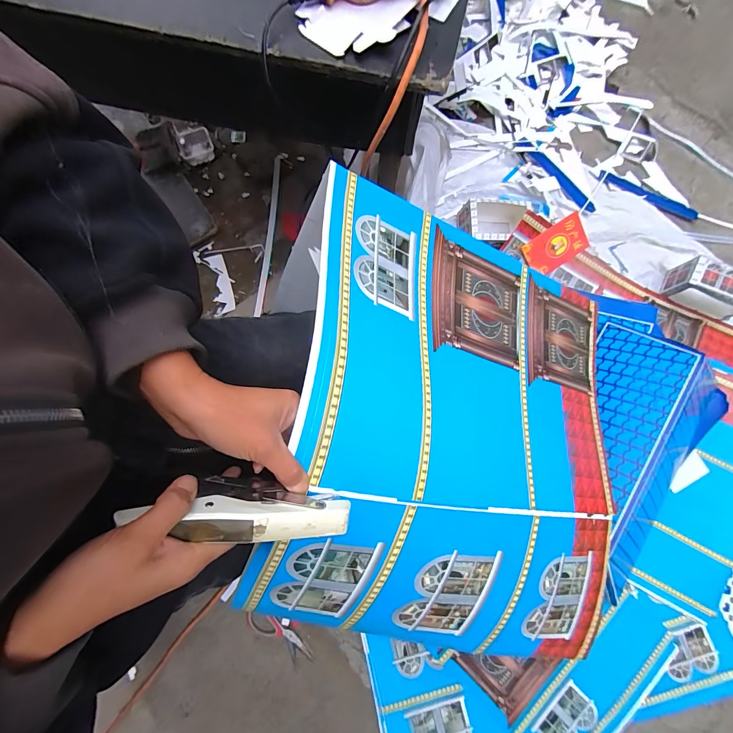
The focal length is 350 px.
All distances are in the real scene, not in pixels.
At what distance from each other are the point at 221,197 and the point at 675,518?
131.9 cm

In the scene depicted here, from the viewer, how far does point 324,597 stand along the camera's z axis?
0.359 metres

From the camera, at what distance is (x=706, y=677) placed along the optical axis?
673mm

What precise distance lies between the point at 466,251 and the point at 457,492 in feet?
1.034

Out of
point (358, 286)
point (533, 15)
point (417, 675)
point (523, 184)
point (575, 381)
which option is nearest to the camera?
point (358, 286)

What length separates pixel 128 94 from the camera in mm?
513

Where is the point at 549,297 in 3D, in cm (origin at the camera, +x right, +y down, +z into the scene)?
(29.2, -11.0, 55.5)

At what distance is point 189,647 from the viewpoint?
0.652 metres

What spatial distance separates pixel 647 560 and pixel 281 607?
75.8 cm

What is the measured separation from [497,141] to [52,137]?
1.027m

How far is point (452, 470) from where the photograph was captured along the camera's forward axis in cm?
37.9

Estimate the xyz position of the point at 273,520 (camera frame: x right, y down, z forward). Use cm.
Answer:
(-7.1, 11.8, 26.6)

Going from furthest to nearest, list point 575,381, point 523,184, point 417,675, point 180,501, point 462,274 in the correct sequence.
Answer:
point 523,184
point 417,675
point 575,381
point 462,274
point 180,501

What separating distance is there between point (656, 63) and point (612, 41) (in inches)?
5.60

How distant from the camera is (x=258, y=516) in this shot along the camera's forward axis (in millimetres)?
263

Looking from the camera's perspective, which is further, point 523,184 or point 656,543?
point 523,184

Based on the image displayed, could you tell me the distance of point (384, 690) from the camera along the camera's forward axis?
66.4 cm

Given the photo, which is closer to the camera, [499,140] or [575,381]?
[575,381]

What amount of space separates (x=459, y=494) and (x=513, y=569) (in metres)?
0.134

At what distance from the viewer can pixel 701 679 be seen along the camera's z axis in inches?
26.44

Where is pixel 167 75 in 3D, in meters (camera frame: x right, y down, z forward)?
(-0.265, -0.387, 0.461)

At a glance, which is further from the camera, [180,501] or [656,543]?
[656,543]

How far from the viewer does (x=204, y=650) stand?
25.76 inches
